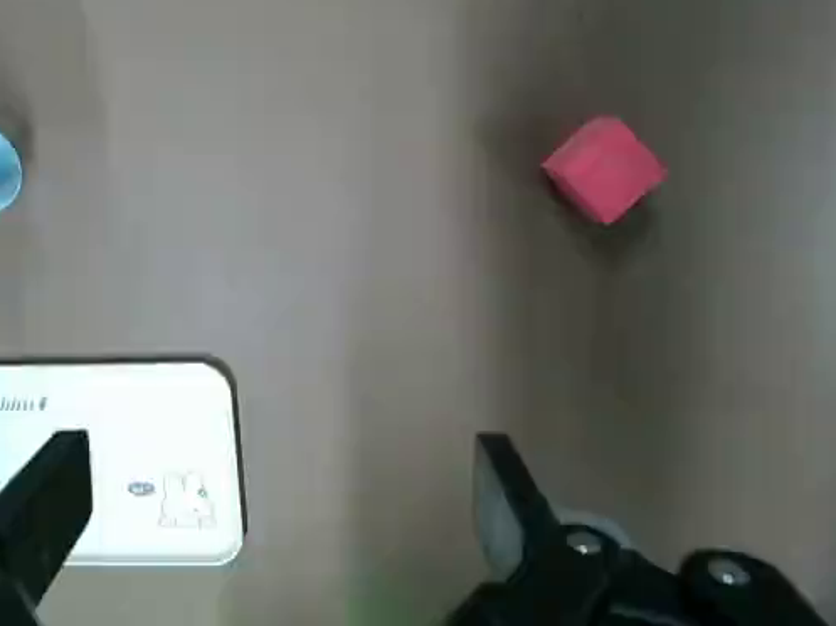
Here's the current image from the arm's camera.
Operator: how much do i slide the jaws over and up or down so they're lined up on the red foam block
Answer in a sentence.
Robot: Relative to where the gripper currently aims, the red foam block lies 22.6 centimetres right and 5.4 centimetres up.
Operator: How far forward, along the gripper's axis, is the red foam block from the tips of the jaws? Answer in a sentence.
Robot: The approach-axis offset between the TCP and the red foam block is 37.5 centimetres.
